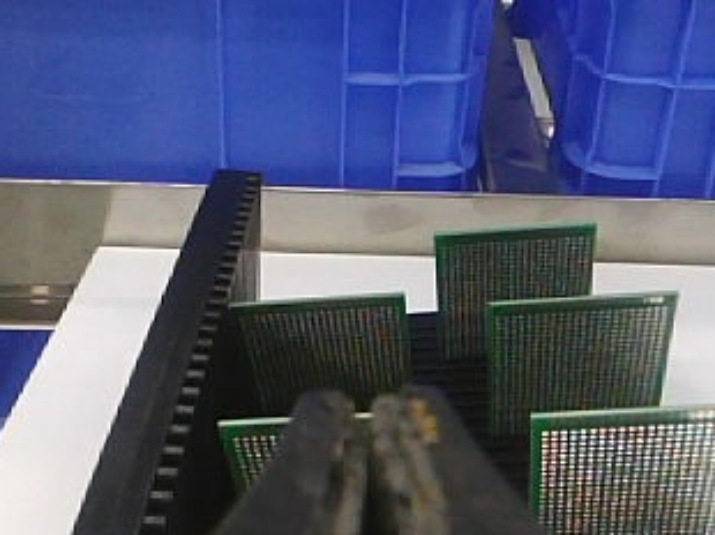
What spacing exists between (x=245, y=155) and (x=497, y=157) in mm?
148

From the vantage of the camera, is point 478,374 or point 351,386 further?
point 478,374

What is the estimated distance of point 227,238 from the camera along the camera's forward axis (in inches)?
16.29

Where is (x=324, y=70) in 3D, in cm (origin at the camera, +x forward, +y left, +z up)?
(57.9, 1.7, 10.2)

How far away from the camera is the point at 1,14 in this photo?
56.0 centimetres

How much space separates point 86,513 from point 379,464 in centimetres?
17.5

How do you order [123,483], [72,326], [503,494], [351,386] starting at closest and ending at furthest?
[503,494]
[123,483]
[351,386]
[72,326]

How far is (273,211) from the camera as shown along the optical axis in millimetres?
615

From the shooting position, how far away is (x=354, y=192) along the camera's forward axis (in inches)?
24.08

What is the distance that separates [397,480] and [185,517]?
19.6cm

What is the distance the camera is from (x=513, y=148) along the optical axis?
0.66 metres

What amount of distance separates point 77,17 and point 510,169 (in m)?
0.25

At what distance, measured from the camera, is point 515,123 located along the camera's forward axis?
2.278ft

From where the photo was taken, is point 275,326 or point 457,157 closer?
point 275,326

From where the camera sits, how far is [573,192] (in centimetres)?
62.4

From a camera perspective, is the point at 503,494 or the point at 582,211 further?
the point at 582,211

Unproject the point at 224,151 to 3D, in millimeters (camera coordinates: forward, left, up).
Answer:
(608, 72, 63)

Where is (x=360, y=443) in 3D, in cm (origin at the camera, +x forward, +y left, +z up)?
(12.1, 0.0, -1.9)

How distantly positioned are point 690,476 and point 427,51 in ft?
1.02

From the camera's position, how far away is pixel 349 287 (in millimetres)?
588

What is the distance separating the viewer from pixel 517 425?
413 mm

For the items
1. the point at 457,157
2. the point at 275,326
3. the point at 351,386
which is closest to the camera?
the point at 275,326
